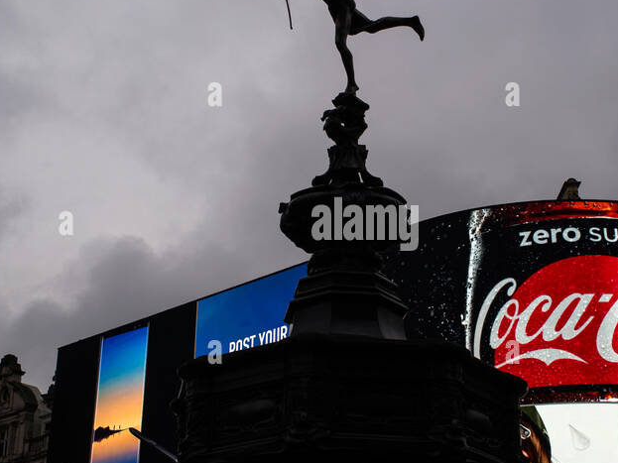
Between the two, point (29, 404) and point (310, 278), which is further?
point (29, 404)

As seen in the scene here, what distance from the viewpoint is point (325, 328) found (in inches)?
243

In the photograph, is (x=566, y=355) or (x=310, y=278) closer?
(x=310, y=278)

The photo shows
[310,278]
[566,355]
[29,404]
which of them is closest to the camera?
[310,278]

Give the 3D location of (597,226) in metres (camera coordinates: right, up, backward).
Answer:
(8.15, 0.14, -28.64)

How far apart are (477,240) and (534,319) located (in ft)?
9.79

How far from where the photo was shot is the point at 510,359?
27397 mm

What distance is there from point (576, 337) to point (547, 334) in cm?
79

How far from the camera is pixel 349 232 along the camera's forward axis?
6.47 meters

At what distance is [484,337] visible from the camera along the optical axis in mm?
27967

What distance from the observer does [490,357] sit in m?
27.7

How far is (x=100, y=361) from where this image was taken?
131 ft

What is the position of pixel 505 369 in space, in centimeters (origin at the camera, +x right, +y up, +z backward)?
(522, -367, -2698)

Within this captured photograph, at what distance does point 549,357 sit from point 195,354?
12.5 m

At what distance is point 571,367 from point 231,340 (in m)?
12.1

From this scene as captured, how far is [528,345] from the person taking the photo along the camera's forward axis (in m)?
27.5

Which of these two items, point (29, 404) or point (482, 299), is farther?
point (29, 404)

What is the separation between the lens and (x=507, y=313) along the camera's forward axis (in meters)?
28.0

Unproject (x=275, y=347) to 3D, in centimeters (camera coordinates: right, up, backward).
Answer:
(-18, -63, -556)

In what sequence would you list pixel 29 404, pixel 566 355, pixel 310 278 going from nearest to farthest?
1. pixel 310 278
2. pixel 566 355
3. pixel 29 404

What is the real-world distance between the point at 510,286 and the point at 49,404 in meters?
32.8

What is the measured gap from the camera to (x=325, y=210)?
649 cm

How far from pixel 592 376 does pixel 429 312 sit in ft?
16.2
